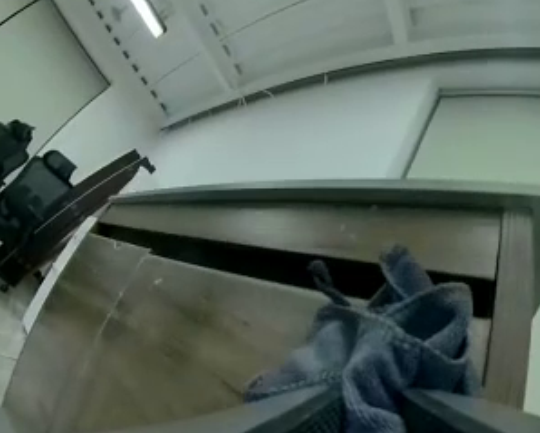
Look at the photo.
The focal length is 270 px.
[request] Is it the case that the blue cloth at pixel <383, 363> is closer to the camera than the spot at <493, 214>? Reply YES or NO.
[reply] YES
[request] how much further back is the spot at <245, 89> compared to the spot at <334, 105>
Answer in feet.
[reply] approx. 3.4 ft
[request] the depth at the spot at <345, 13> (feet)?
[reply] approx. 6.0 ft
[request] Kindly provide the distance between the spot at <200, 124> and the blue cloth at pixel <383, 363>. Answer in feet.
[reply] approx. 11.7 ft
